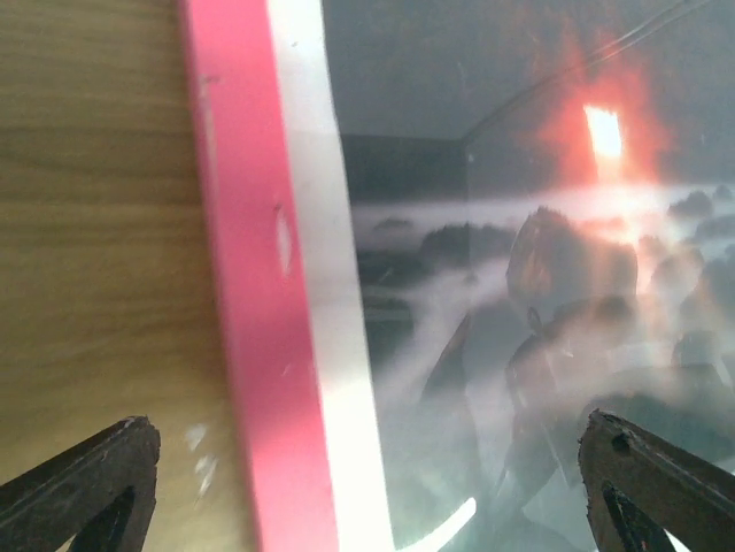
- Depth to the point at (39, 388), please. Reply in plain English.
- Seen from the camera, the point at (39, 388) lies at a depth of 109 mm.
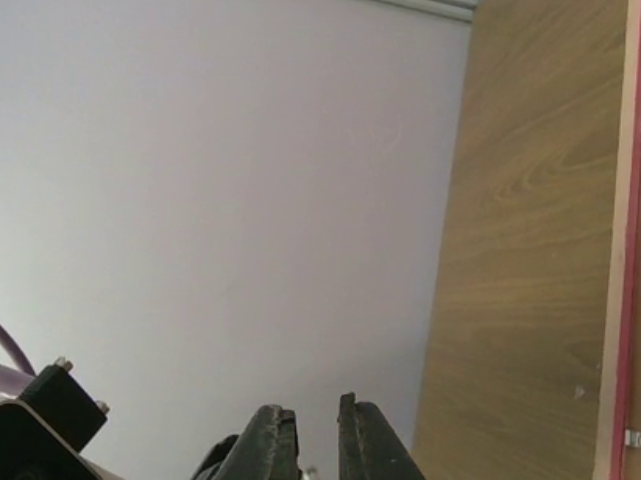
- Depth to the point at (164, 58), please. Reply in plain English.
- Seen from the camera, the point at (164, 58) lies at a depth of 787 mm.
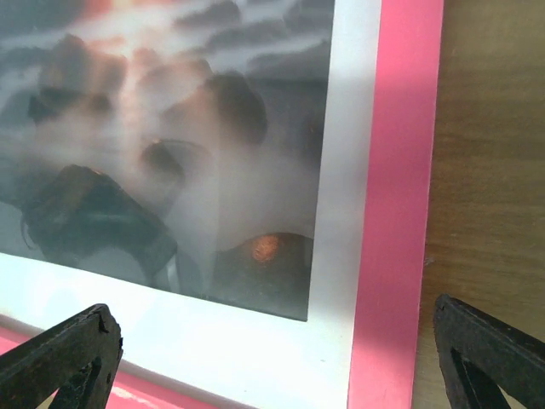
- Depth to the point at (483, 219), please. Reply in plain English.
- Seen from the camera, the point at (483, 219) lies at a depth of 120 mm.
